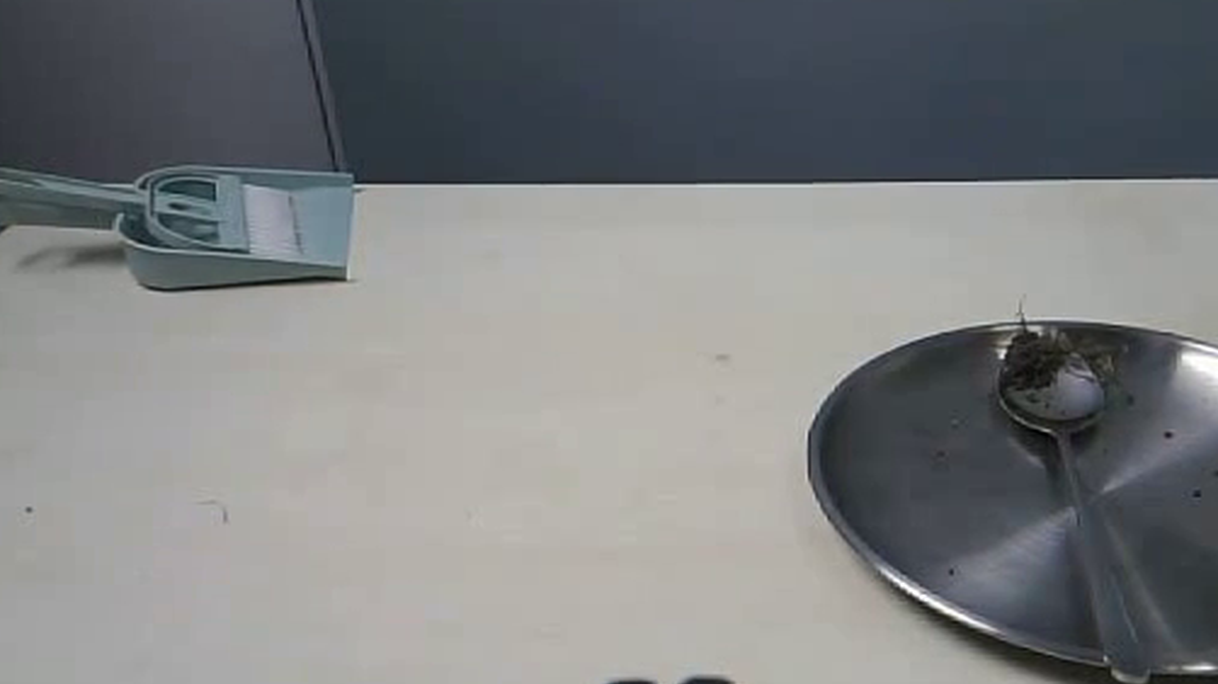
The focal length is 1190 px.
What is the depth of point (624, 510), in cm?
43.3
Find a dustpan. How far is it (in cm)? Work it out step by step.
Location: (224, 221)
Edges: (1, 228), (353, 228)
Apparent span = 353 - 1 = 352 px
Actual span ≈ 19.8 cm
Depth = focal length * actual span / apparent span = 1190 * 19.8 / 352 = 66.9 cm
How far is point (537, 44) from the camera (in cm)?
92.9
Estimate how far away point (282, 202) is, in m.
0.663
